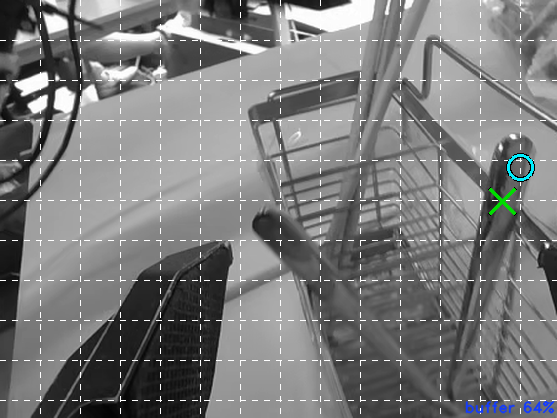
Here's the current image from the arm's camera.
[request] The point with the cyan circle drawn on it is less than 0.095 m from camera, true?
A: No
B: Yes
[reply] A
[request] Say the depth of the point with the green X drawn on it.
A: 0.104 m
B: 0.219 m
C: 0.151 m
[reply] C
